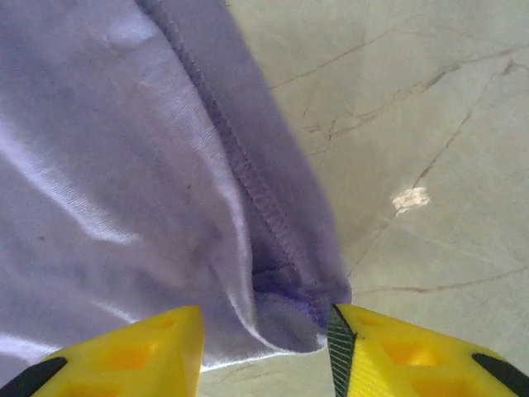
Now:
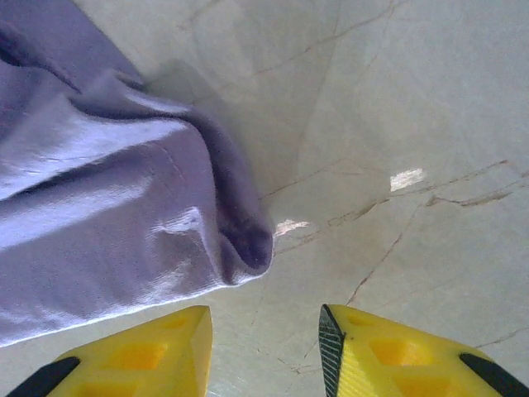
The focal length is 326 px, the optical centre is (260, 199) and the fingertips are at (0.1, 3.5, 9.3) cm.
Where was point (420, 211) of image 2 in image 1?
[494, 81]
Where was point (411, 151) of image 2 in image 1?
[492, 5]
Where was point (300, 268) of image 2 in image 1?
[358, 155]
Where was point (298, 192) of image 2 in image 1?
[365, 57]
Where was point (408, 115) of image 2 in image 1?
out of view
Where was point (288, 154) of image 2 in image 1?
[358, 11]
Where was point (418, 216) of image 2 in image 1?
[491, 88]
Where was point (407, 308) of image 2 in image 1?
[469, 210]
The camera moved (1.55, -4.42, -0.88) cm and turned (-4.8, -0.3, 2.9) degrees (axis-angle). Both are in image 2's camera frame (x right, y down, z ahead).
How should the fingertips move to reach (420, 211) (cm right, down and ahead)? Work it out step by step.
In image 1: (494, 81)
Lens distortion: small
Corrected for the turn = (494, 81) rotated by (4.8, 0.3, -2.9) degrees = (498, 36)
Shift in y = 36 - 211 = -175 px
Pixels from centre = 36 - 199 = -163 px
Depth = (focal length · move down - pixels from centre · move ahead) / shift = (326 · (-4.42) - (-163) · (-0.88)) / (-175) = (-1440.92 - 143.44) / (-175) = -1584.36 / (-175) = 9.1 cm
Right of the camera = (x - centre x) · depth / focal length = (420 - 260) · 9.1 / 326 = 4.5 cm
Down from the camera = (y - centre y) · depth / focal length = (211 - 199) · 9.1 / 326 = 0.3 cm
From the fingertips = (right, down, depth) - fingertips = (4.5, 0.3, 9.1) - (0.1, 3.5, 9.3) = (4.4, -3.2, -0.2) cm
Is that point where the fingertips would close? no
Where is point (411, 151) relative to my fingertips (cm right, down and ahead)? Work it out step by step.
In image 1: (492, 5)
Lens distortion: small
Corrected for the turn = (492, 5) rotated by (4.8, 0.3, -2.9) degrees = (497, -47)
Shift in y = -47 - 151 = -198 px
Pixels from centre = -47 - 199 = -246 px
Depth = (focal length · move down - pixels from centre · move ahead) / shift = (326 · (-4.42) - (-246) · (-0.88)) / (-198) = (-1440.92 - 216.48) / (-198) = -1657.4 / (-198) = 8.4 cm
Right of the camera = (x - centre x) · depth / focal length = (411 - 260) · 8.4 / 326 = 3.9 cm
Down from the camera = (y - centre y) · depth / focal length = (151 - 199) · 8.4 / 326 = -1.2 cm
From the fingertips = (right, down, depth) - fingertips = (3.9, -1.2, 8.4) - (0.1, 3.5, 9.3) = (3.8, -4.7, -0.9) cm
Is that point where the fingertips would close? no
